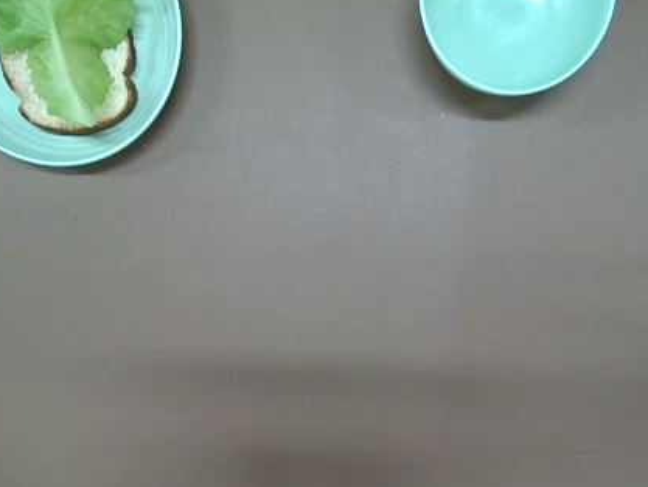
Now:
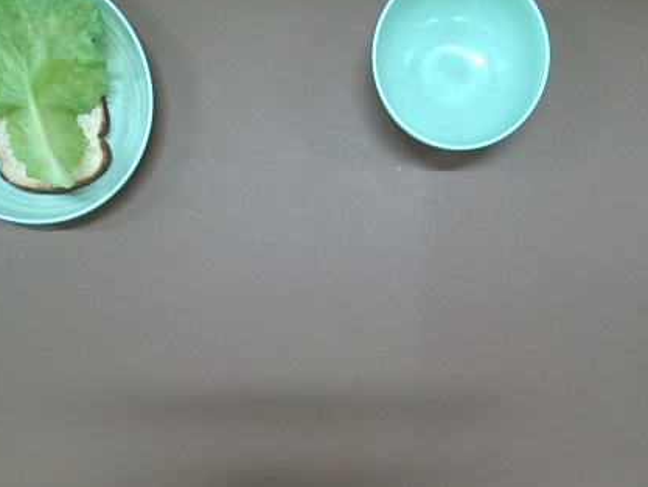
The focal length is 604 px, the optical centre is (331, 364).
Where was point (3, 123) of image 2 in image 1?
[25, 57]
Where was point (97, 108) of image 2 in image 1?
[122, 42]
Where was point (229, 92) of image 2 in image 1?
[262, 29]
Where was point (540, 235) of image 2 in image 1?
[591, 194]
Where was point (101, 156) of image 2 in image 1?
[126, 95]
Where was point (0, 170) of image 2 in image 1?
[21, 108]
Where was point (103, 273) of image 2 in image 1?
[126, 221]
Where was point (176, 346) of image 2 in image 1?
[199, 300]
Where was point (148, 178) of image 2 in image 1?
[175, 120]
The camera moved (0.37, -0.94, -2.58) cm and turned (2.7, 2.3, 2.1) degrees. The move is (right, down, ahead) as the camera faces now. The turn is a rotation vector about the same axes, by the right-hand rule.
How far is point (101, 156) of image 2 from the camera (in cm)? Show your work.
Same point in image 1: (126, 95)
Lens distortion: small
With the camera's turn undone = (126, 95) rotated by (-2.7, -2.3, -2.1) degrees = (94, 133)
Shift in y = 133 − 156 = -23 px
Pixels from centre = 133 − 364 = -231 px
Depth = (focal length × move down − pixels from centre × move ahead) ÷ shift = (604 × (-0.94) − (-231) × (-2.58)) ÷ (-23) = (-567.76 − 595.98) ÷ (-23) = -1163.74 ÷ (-23) = 50.6 cm
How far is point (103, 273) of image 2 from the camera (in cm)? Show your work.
Same point in image 1: (126, 221)
Lens distortion: small
With the camera's turn undone = (126, 221) rotated by (-2.7, -2.3, -2.1) degrees = (96, 257)
Shift in y = 257 − 273 = -16 px
Pixels from centre = 257 − 364 = -107 px
Depth = (focal length × move down − pixels from centre × move ahead) ÷ shift = (604 × (-0.94) − (-107) × (-2.58)) ÷ (-16) = (-567.76 − 276.06) ÷ (-16) = -843.82 ÷ (-16) = 52.7 cm
